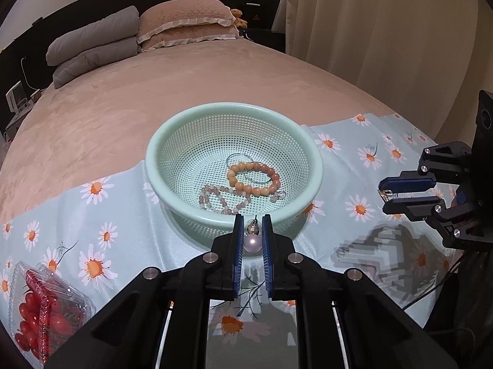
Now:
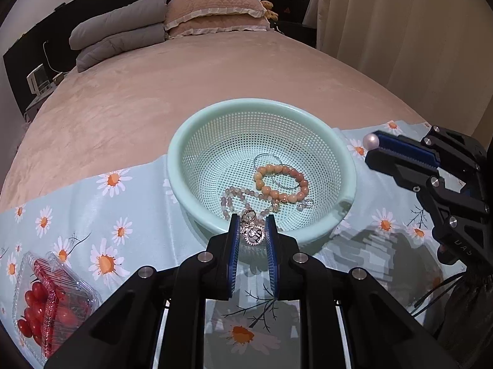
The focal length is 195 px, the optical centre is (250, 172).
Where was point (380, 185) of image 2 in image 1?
[351, 173]
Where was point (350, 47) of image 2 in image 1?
[319, 49]
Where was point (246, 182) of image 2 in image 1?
[220, 180]
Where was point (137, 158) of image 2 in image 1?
[117, 166]
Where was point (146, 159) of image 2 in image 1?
[126, 167]
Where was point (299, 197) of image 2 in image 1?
[271, 190]
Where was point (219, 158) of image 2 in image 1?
[194, 161]
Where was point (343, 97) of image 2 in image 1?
[311, 96]
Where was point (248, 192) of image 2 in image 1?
[223, 189]
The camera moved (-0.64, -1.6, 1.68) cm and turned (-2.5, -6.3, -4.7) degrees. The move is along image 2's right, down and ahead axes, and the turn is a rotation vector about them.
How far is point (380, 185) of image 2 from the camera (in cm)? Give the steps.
Match in image 1: (351, 173)
Lens distortion: too large to triangulate
Depth by eye ≈ 27.5 cm
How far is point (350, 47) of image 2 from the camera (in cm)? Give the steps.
Match in image 1: (319, 49)
Lens distortion: too large to triangulate
Depth by eye ≈ 110.6 cm
